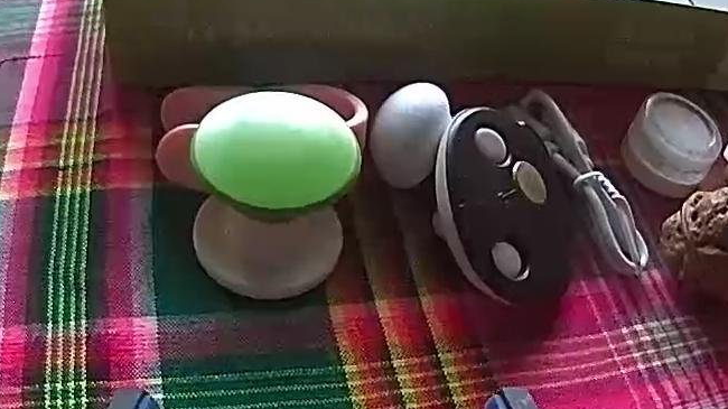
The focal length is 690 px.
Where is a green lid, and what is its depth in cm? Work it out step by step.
Pixel: (267, 150)
Edges: (190, 151), (358, 151)
Size in the image = 358 − 190 = 168 px
Physical size ≈ 3.3 cm
Depth = focal length × physical size ÷ size in the image = 690 × 3.3 ÷ 168 = 13.6 cm
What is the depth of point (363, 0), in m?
0.173
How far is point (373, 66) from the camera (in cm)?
19.2
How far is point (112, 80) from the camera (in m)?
0.178
